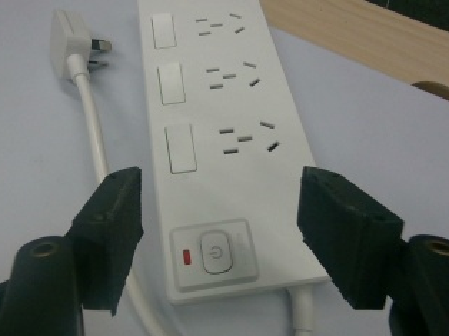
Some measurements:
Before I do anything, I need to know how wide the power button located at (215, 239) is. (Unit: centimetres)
1.3 cm.

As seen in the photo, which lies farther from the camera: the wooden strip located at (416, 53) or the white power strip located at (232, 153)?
The wooden strip.

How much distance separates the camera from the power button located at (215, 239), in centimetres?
14.4 cm.

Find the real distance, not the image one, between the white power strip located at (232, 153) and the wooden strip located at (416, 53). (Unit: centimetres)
20.2 cm.

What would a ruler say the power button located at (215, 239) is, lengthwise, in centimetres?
1.8 cm.

